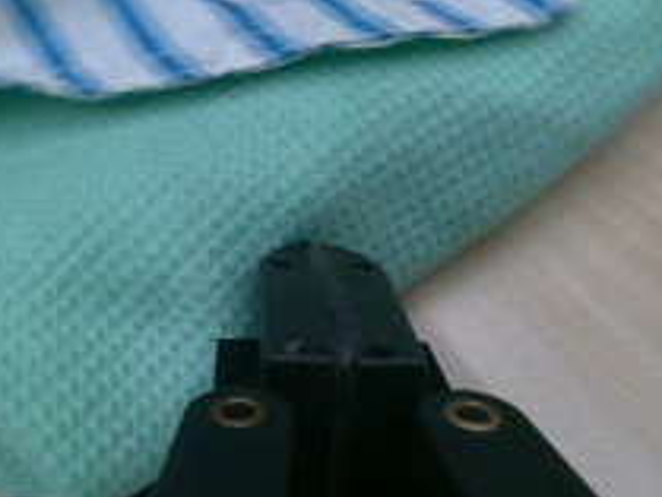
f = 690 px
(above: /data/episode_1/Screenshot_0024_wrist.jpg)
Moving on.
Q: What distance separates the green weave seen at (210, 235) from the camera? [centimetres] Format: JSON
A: {"estimate_cm": 9.2}
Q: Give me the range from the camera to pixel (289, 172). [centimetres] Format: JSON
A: {"estimate_cm": 10.2}
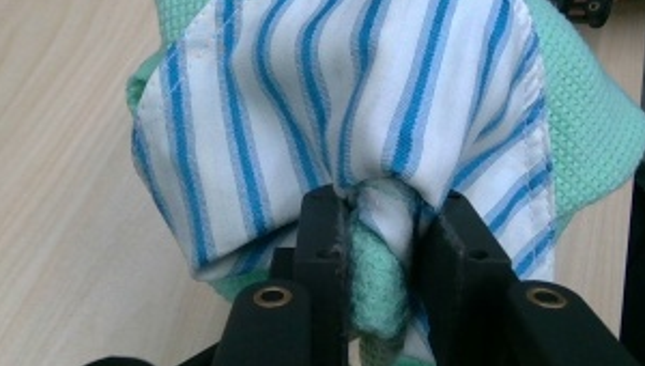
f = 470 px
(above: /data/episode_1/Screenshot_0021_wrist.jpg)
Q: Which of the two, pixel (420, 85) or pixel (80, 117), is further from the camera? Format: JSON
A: {"estimate": "pixel (80, 117)"}
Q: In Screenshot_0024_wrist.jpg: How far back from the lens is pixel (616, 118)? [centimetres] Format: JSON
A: {"estimate_cm": 12.6}
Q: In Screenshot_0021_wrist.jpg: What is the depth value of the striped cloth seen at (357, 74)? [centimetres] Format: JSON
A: {"estimate_cm": 9.0}
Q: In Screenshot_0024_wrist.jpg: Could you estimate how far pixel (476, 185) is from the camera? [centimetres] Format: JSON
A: {"estimate_cm": 11.7}
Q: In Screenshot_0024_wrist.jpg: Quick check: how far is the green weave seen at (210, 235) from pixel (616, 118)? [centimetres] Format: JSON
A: {"estimate_cm": 7.7}
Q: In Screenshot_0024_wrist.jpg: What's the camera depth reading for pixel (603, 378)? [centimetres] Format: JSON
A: {"estimate_cm": 11.8}
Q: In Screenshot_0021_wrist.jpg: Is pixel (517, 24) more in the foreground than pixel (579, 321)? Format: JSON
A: {"estimate": false}
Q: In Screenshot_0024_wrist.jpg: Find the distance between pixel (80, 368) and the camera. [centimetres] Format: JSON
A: {"estimate_cm": 8.6}
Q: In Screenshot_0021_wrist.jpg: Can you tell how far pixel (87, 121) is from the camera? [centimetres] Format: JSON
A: {"estimate_cm": 25.6}
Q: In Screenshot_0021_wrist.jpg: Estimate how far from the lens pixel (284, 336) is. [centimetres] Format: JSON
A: {"estimate_cm": 6.2}
